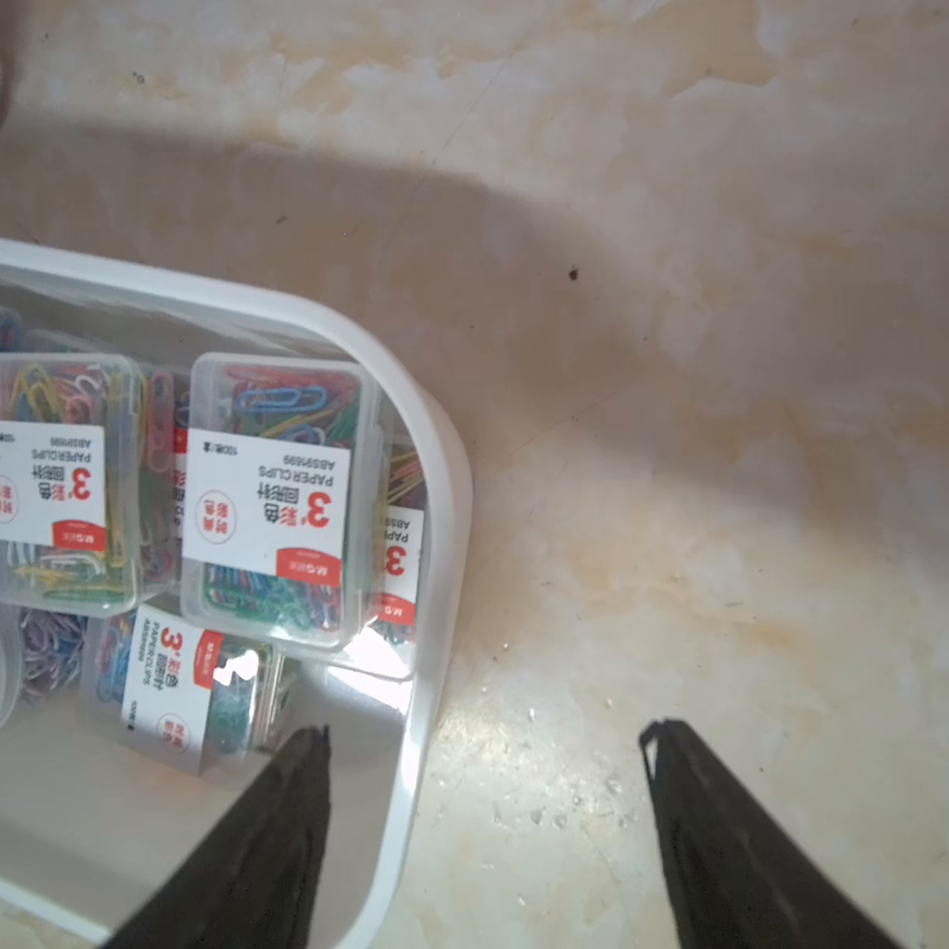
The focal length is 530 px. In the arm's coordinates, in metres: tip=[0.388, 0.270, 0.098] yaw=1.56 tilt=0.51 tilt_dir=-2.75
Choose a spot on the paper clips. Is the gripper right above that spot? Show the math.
Paper clips: pixel (277, 493)
Where the gripper would land: (538, 634)
Offset right in the picture ~ -0.062 m
Offset up in the picture ~ 0.043 m
Picture right, in the arm's axes = (cos(yaw), sin(yaw)) = (cos(1.56), sin(1.56)) = (0.011, 1.000)
Picture up, in the arm's axes = (-sin(yaw), cos(yaw)) = (-1.000, 0.011)
Move = offset right * picture right + offset up * picture up = -0.062 * (0.011, 1.000) + 0.043 * (-1.000, 0.011) = (-0.044, -0.062) m
Target = tip + move = (0.388, 0.270) + (-0.044, -0.062) = (0.344, 0.208) m
Distance to move = sqrt((-0.044)**2 + (-0.062)**2) = 0.076 m
Lined up (within 0.02 m)? 0.076 >= 0.02, so no
